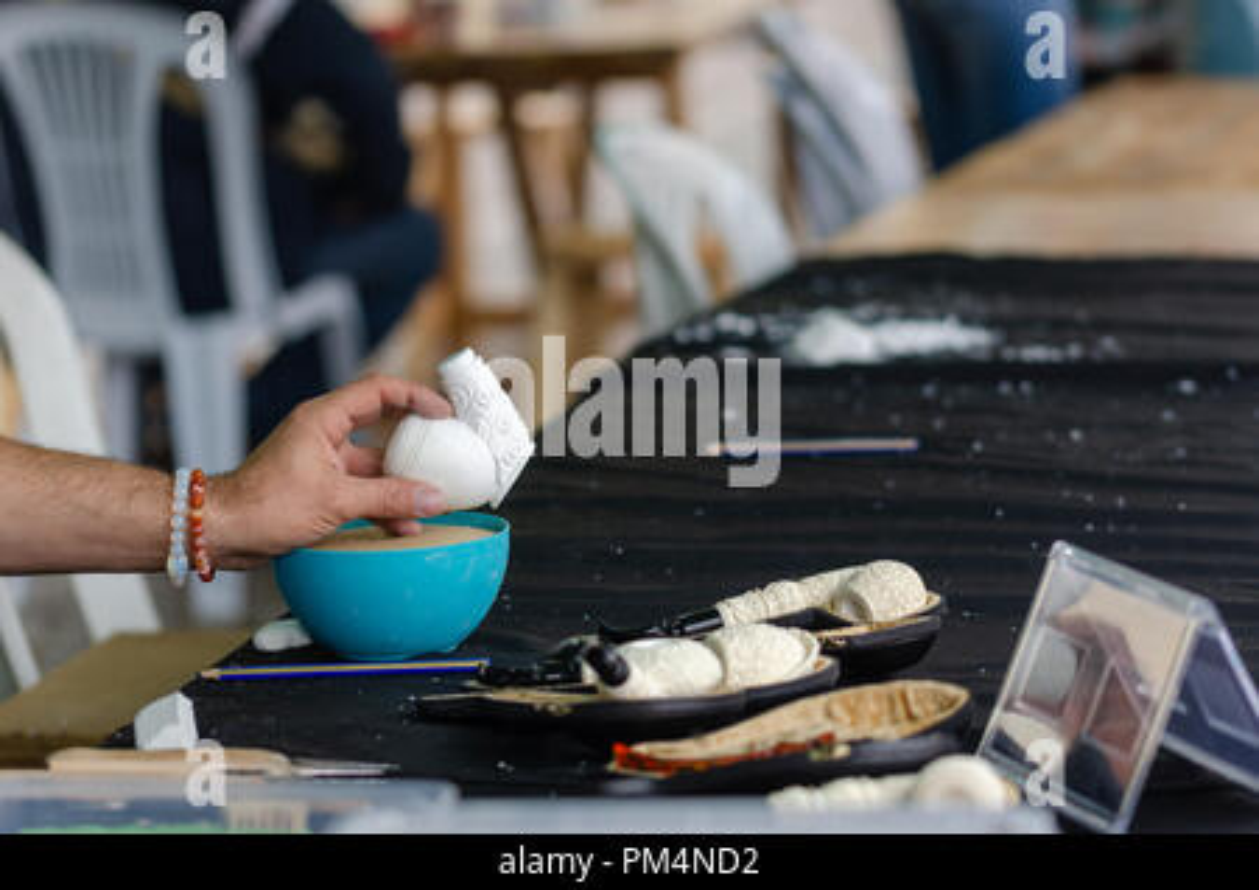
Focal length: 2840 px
Give the depth of the white meerschaum pipe at pixel <488, 415> relative to the camera. About 5.3 feet.
The spot at pixel <1058, 617> to the teal ceramic bowl at pixel <398, 591>, how far? About 1.2 feet, straight-line.
Distance from camera to the spot at pixel <818, 507> minus distance to the teal ceramic bowl at pixel <398, 591>: what is it? The spot at pixel <818, 507> sits 1.2 feet further back.
Need the camera-distance difference: the beaded bracelet at pixel <200, 527> minus the spot at pixel <1067, 614>. That's about 0.7 feet.
Estimate how far the white meerschaum pipe at pixel <488, 415> lies from the spot at pixel <622, 748> in the physical scene. 0.9 feet or so.
What distance is the spot at pixel <622, 748> from the camera at? Looks like 4.6 feet.
